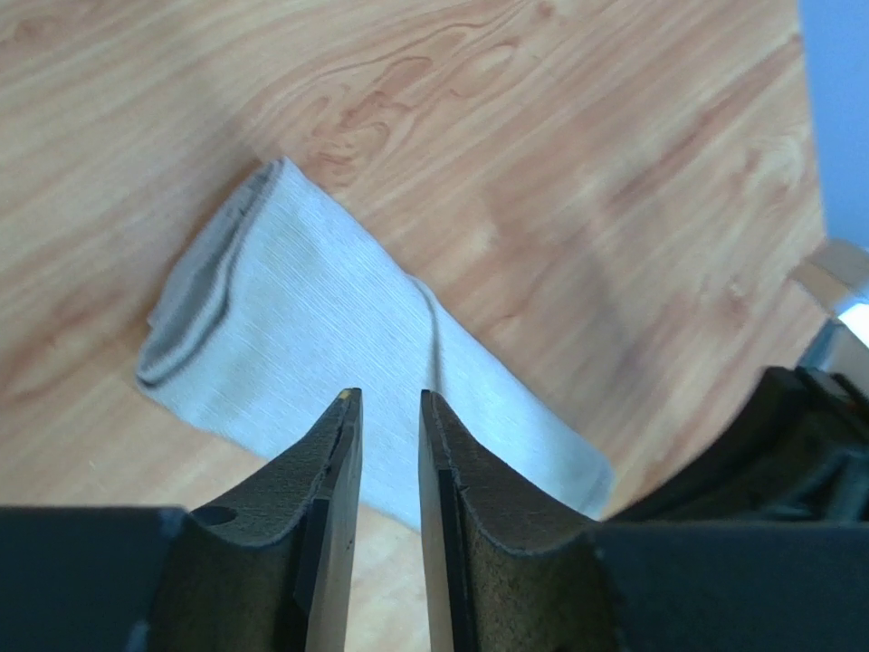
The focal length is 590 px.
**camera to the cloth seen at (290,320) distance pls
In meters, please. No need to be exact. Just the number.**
0.21

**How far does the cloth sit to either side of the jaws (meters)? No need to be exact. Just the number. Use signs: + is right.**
-0.04

